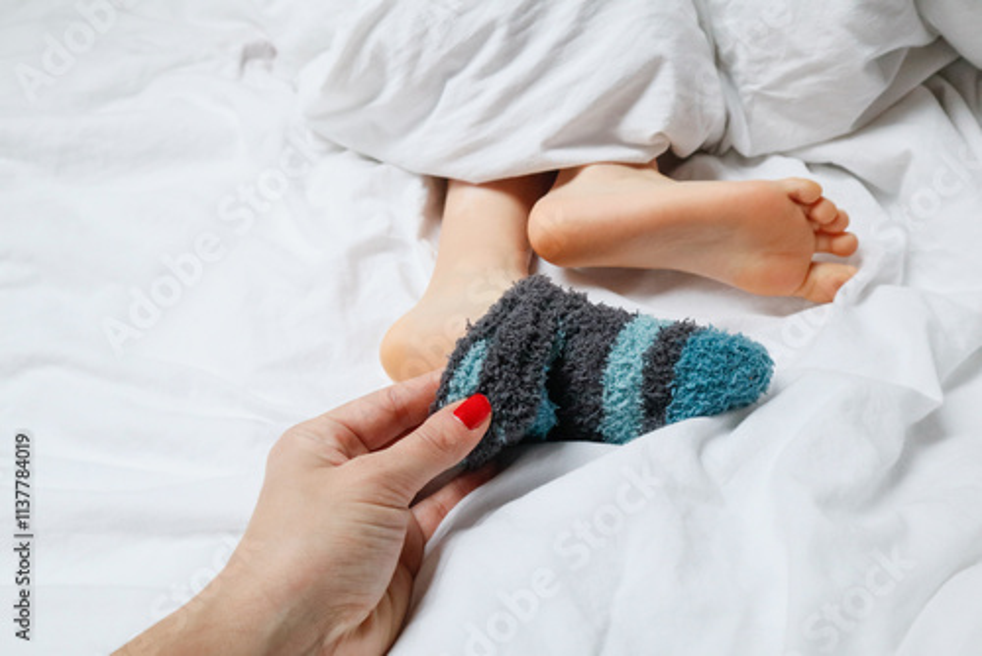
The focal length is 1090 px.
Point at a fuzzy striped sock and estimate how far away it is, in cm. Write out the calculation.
Location: (594, 370)
Edge pixels: (448, 366), (770, 374)
Apparent size = sqrt((770 - 448)**2 + (374 - 366)**2) = 322 px
Actual size ~ 16.5 cm
Distance = focal length * actual size / apparent size = 1090 * 16.5 / 322 = 55.9 cm
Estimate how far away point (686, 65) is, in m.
0.683
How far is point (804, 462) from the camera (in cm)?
50.9
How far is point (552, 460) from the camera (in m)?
0.555
